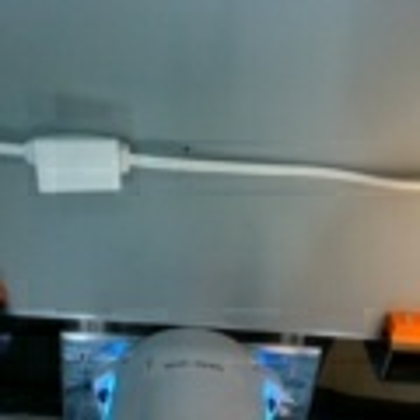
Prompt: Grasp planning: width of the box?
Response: Close to 3.0 cm.

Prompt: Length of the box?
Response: Probably 5.2 cm.

